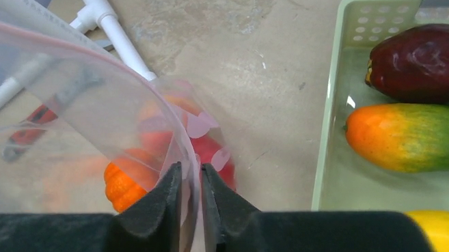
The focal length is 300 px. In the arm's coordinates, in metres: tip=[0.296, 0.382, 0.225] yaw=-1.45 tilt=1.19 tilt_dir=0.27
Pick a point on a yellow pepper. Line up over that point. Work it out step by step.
Yellow pepper: at (446, 233)
Where the gripper would land: (259, 203)
Gap right in the image ≈ 0.143 m
Gap up in the image ≈ -0.030 m
Image right, in the arm's axes = (cos(yaw), sin(yaw)) = (cos(-1.45), sin(-1.45)) = (0.121, -0.993)
Image up, in the arm's axes = (-sin(yaw), cos(yaw)) = (0.993, 0.121)
Move = gap right * image right + gap up * image up = 0.143 * (0.121, -0.993) + (-0.030) * (0.993, 0.121) = (-0.012, -0.146) m
Goal = tip + move = (0.296, 0.382) + (-0.012, -0.146) = (0.284, 0.236) m
Distance to move = sqrt((-0.012)^2 + (-0.146)^2) = 0.146 m
Lined up before the move (within 0.02 m)? 0.146 >= 0.02, so no
